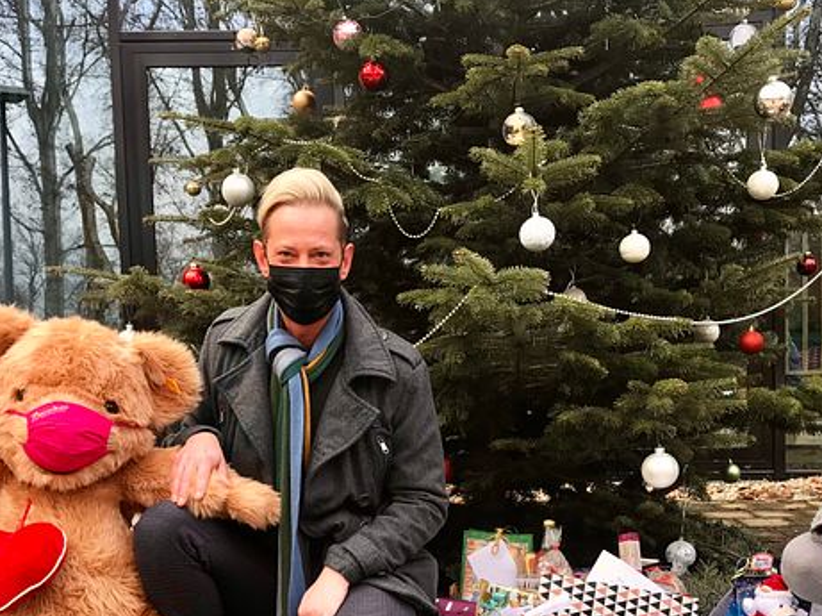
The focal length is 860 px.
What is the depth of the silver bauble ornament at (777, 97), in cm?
286.1
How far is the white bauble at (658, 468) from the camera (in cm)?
280.3
